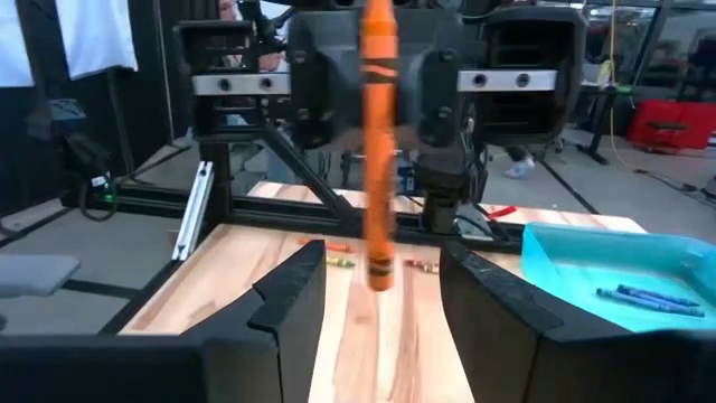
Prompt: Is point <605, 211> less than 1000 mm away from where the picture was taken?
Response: nope

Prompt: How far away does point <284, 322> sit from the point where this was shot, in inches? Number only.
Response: 2.4

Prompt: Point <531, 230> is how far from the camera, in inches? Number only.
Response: 21.1

